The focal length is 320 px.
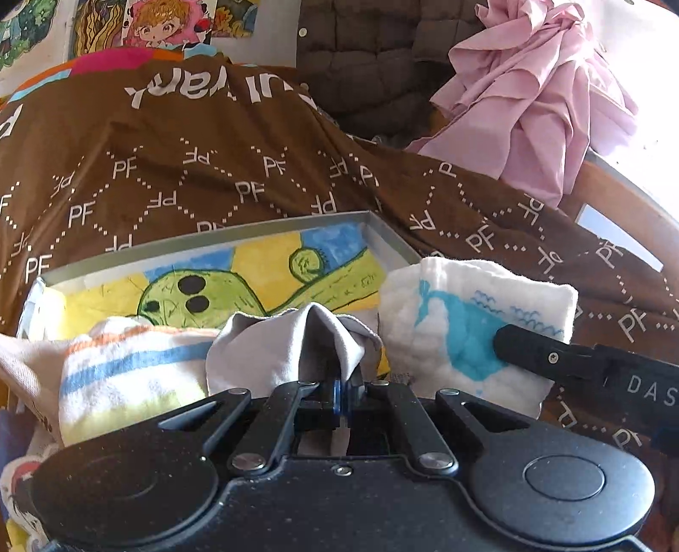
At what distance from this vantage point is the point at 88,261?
229 millimetres

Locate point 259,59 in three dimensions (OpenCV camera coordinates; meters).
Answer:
(-0.233, -0.636, 0.758)

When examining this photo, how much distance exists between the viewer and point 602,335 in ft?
0.690

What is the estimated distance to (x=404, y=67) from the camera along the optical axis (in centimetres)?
46.6

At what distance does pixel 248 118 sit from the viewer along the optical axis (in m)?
0.371

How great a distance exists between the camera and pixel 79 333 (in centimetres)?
20.1

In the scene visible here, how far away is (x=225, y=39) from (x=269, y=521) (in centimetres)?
99.1

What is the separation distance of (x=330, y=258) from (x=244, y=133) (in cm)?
20.0

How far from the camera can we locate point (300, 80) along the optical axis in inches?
23.05

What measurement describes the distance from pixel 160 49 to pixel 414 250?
550 millimetres

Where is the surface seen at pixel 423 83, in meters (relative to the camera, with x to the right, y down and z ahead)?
(0.144, -0.339, 0.472)

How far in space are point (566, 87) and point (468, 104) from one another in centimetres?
15.0

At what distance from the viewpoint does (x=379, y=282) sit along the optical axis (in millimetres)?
310

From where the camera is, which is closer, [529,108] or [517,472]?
[517,472]

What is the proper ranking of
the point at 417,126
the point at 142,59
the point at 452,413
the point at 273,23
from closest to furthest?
the point at 452,413 → the point at 142,59 → the point at 417,126 → the point at 273,23

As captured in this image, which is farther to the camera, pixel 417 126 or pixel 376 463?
pixel 417 126

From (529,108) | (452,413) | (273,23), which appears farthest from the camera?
(273,23)

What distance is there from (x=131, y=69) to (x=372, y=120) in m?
0.439

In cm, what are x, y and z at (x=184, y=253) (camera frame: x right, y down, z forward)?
(-14.6, -2.3, 27.7)

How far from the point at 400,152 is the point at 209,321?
0.316 metres

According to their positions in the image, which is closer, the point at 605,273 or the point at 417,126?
the point at 605,273

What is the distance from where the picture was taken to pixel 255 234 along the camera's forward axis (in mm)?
307

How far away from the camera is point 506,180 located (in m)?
0.339
